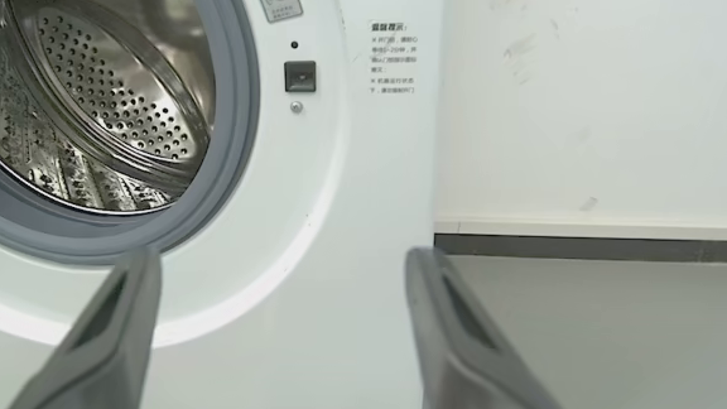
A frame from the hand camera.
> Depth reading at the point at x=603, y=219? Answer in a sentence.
The camera is 111.4 centimeters from the point at x=603, y=219.
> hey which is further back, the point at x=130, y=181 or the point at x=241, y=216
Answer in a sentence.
The point at x=130, y=181 is farther.
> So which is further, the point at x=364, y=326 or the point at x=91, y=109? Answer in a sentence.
I think the point at x=91, y=109.
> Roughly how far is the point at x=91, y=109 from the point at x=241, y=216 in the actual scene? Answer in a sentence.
My estimate is 48.1 centimeters.
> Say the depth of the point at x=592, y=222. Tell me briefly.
Close to 111.1 centimeters.
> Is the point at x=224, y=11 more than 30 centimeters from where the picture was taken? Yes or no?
yes
